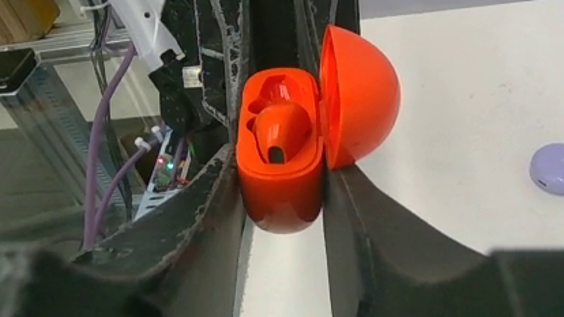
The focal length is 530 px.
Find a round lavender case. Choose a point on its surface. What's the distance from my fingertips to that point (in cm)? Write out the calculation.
Where the fingertips would meet: pixel (282, 155), depth: about 14.9 cm
Round lavender case: pixel (561, 168), depth: about 44.9 cm
Ahead = object depth - fingertip depth = 44.9 - 14.9 = 30.0 cm
Right of the fingertips: about 23.5 cm
Down from the fingertips: about 4.7 cm
Straight-line distance = sqrt(ahead^2 + right^2 + down^2) = sqrt(30.0^2 + 23.5^2 + 4.7^2) = 38.4 cm
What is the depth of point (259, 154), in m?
0.12
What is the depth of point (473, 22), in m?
0.66
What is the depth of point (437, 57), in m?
0.62
